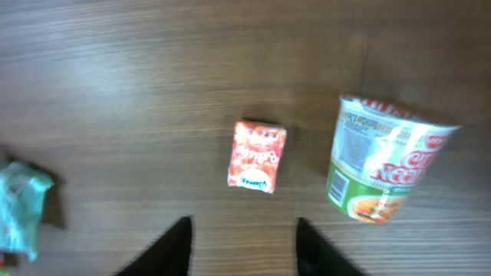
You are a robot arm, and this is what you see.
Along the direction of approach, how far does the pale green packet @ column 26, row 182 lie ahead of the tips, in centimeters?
The forward distance from the fingertips along the tool axis to the pale green packet @ column 26, row 182 is 17.3 cm.
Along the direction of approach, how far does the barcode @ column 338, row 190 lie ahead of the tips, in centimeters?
The forward distance from the fingertips along the tool axis to the barcode @ column 338, row 190 is 12.8 cm.
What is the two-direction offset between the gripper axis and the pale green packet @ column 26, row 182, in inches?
To center the pale green packet @ column 26, row 182 on the tool axis, the gripper moves 10.3 in to the left and 4.0 in down.
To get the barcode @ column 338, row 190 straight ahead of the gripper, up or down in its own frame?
In gripper coordinates, the vertical direction toward the barcode @ column 338, row 190 is down.
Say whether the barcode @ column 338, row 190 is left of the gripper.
No.
